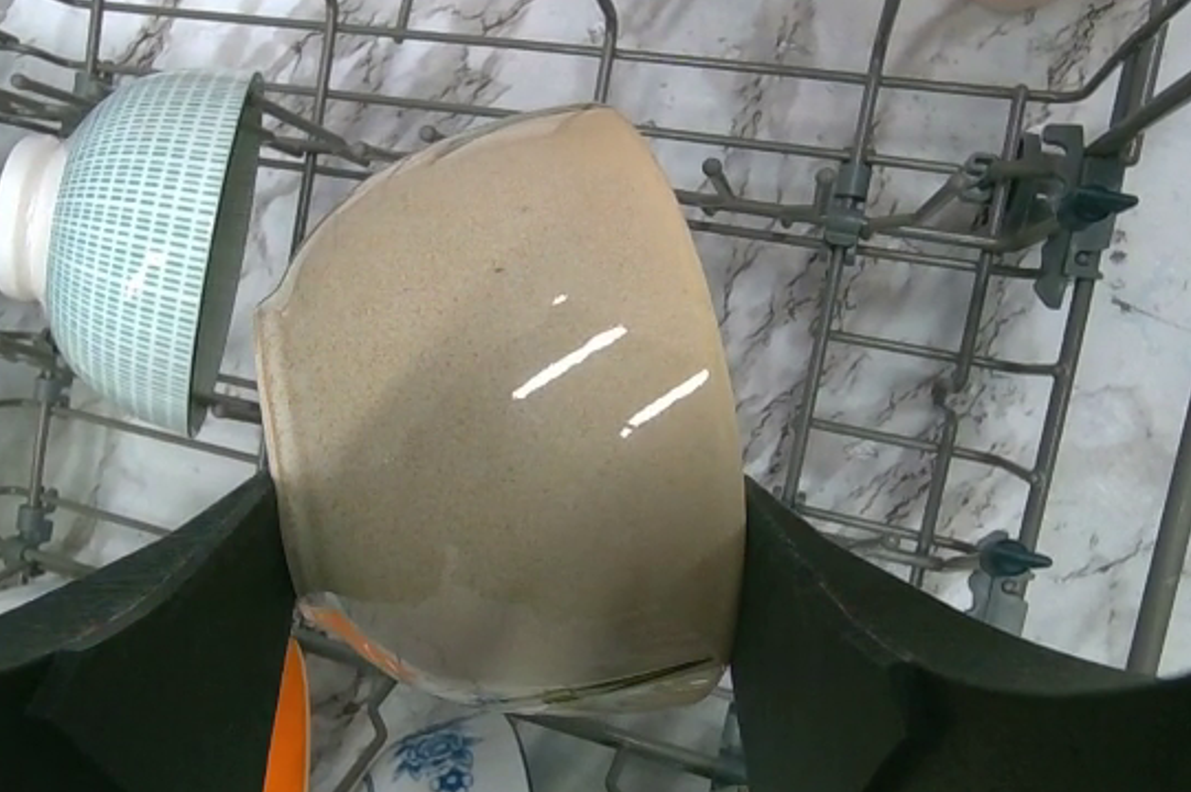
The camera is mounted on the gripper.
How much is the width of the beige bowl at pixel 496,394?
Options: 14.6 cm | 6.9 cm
6.9 cm

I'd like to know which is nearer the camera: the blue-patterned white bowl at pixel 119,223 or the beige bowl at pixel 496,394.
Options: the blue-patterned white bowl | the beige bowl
the beige bowl

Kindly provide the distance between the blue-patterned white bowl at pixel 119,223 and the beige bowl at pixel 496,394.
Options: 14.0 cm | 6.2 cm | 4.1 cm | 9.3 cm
14.0 cm

